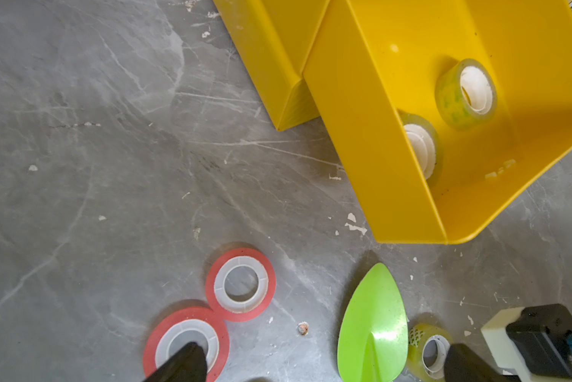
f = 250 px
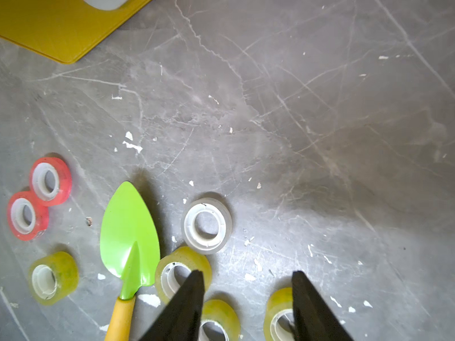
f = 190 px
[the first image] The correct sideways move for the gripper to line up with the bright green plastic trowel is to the right.
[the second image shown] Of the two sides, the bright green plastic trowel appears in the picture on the left.
